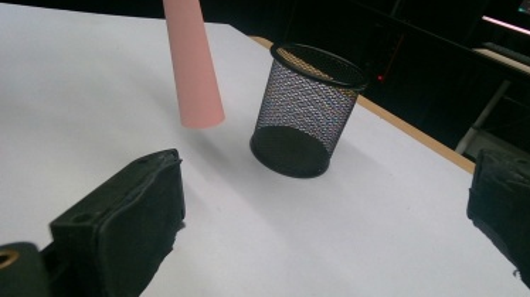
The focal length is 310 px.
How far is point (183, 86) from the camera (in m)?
0.197
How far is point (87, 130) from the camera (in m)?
0.250
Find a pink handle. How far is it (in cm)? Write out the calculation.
Pixel: (199, 98)
Edges: (170, 51), (207, 43)
Span in pixels = √((207 − 170)² + (51 − 43)²) = 38 px
Actual span ≈ 2.3 cm
Depth = focal length × actual span ÷ span in pixels = 310 × 2.3 ÷ 38 = 18.8 cm
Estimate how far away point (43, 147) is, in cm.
22.1
